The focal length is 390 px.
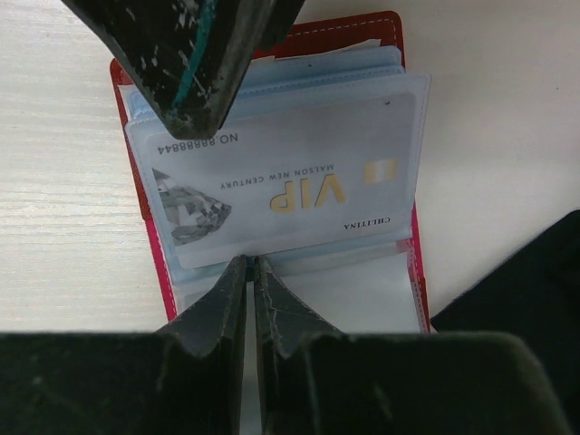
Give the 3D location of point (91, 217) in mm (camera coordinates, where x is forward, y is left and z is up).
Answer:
(140, 74, 0)

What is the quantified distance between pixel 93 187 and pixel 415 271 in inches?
5.15

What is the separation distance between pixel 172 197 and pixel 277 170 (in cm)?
3.5

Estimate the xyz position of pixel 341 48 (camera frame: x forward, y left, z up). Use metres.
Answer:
(0.143, -0.018, 0.061)

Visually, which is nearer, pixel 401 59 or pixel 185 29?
pixel 185 29

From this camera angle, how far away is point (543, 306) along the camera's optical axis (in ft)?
0.564

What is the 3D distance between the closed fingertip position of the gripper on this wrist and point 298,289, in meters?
0.022

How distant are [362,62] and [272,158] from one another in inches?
1.82

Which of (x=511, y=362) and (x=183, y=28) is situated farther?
(x=183, y=28)

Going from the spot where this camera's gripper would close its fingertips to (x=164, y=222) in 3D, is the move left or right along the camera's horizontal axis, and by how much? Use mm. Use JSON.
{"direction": "left", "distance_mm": 27}

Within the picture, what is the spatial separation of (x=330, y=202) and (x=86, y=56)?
99 mm

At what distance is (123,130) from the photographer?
13.6 cm

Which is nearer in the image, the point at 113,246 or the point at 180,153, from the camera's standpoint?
the point at 180,153

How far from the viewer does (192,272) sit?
0.143 m

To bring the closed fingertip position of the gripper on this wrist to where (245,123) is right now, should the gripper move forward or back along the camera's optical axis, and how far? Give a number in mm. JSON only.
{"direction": "back", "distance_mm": 32}

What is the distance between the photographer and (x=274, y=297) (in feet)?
0.326

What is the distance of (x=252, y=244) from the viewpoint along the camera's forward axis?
5.57 inches

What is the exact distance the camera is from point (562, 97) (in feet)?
0.544

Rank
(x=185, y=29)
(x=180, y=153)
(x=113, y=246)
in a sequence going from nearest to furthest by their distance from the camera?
1. (x=185, y=29)
2. (x=180, y=153)
3. (x=113, y=246)

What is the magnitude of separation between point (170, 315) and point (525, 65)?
17.0cm

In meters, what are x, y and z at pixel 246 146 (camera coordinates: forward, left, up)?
(0.121, 0.014, 0.022)

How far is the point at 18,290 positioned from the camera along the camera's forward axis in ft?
0.456

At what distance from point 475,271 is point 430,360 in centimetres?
15.5

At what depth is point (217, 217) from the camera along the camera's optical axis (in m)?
0.132

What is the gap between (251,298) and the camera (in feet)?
0.324

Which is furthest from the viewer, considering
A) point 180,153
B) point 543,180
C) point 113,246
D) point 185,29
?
point 543,180

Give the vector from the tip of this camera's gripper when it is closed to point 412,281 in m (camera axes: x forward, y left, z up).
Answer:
(0.016, -0.065, -0.009)
